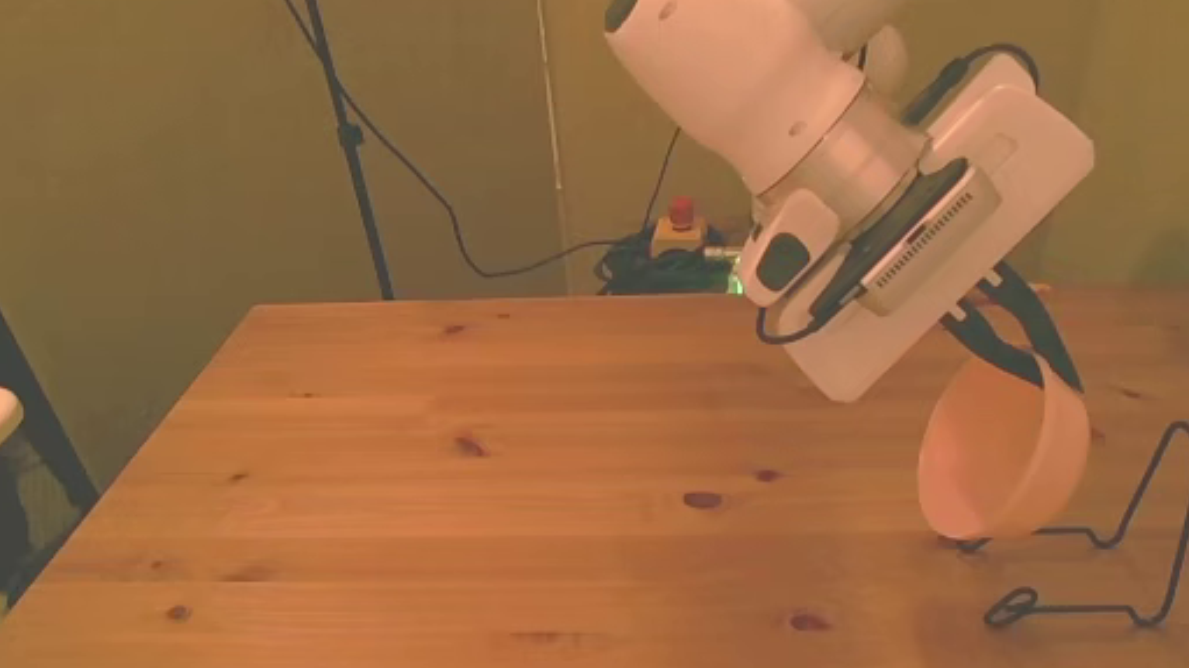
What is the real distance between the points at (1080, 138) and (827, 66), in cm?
14.2
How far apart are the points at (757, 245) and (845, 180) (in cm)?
6.7
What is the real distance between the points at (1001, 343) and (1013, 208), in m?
0.08
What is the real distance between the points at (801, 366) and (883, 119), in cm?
14.3
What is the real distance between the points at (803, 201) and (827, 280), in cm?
5.1
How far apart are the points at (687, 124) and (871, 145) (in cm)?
9.7
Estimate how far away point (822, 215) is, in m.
0.48
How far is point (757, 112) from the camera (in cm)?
47.0
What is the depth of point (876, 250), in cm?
51.4
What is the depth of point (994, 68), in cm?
49.3
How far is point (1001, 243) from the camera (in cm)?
50.8
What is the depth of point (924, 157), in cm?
49.6
